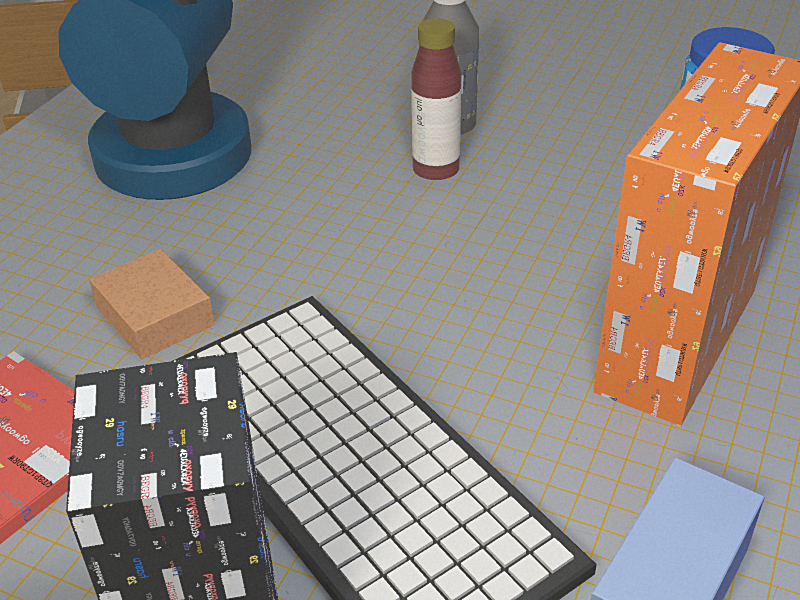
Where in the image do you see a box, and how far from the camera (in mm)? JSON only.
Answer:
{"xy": [695, 228], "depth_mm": 587}

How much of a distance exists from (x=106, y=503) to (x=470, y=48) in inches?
24.81

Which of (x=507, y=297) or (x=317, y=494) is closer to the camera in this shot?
(x=317, y=494)

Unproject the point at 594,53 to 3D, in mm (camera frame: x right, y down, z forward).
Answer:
(206, -261, 1090)

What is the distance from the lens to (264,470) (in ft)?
2.093

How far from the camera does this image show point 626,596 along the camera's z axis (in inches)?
20.65

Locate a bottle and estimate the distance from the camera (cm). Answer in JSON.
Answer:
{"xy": [436, 102], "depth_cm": 86.2}

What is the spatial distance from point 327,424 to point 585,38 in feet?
2.061

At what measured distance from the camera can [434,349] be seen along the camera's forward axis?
0.744 meters

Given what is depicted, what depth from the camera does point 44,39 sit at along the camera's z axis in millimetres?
1581

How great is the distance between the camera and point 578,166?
924 millimetres

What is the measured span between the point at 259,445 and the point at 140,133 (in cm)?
35.8

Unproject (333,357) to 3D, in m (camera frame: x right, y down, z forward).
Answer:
(-0.046, 0.040, 0.719)

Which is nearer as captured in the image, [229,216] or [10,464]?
[10,464]

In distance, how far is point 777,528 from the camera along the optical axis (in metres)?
0.617

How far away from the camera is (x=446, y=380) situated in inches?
28.32

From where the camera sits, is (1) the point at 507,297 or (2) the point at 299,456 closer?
(2) the point at 299,456

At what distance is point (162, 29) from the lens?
2.616 feet

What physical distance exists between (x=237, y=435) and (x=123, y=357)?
0.352m
